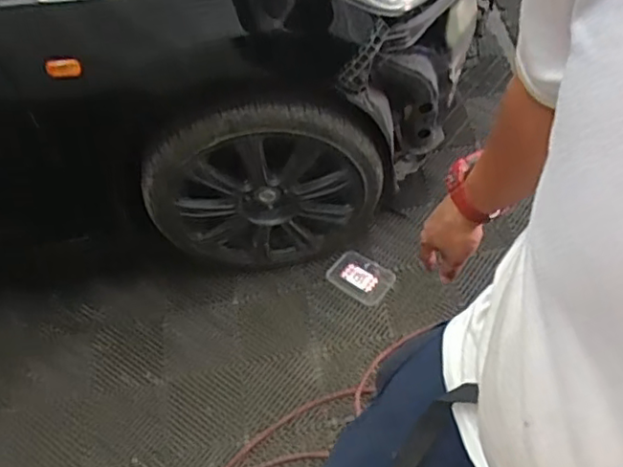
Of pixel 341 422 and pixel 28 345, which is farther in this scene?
pixel 28 345

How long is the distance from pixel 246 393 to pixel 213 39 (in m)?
0.854

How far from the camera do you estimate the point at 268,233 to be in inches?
66.82

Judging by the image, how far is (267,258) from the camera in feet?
5.830

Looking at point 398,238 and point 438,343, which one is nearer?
point 438,343

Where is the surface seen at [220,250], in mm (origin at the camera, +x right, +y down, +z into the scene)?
(-242, 47, 1731)

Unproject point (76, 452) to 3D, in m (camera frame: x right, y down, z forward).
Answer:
(-0.579, 0.541, 1.584)

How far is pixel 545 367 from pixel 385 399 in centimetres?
38.2

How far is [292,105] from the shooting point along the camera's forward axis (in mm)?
1381

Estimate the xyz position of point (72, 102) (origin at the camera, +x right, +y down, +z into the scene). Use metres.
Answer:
(-0.493, -0.268, 1.384)

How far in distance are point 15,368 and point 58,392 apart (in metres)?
0.179

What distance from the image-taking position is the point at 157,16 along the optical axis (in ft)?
4.067

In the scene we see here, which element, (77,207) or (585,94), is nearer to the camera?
(585,94)

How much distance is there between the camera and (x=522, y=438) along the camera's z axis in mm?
410

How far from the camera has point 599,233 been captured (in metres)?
0.283

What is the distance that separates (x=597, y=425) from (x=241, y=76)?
114.0 centimetres

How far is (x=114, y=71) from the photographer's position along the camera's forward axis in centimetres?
133.5

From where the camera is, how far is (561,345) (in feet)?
1.118

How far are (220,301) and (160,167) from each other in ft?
1.591

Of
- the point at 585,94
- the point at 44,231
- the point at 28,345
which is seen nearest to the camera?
the point at 585,94

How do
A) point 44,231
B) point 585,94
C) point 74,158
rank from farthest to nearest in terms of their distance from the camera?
point 44,231
point 74,158
point 585,94

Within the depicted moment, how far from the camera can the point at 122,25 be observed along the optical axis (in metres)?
1.244

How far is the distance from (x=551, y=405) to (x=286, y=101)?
3.614 feet
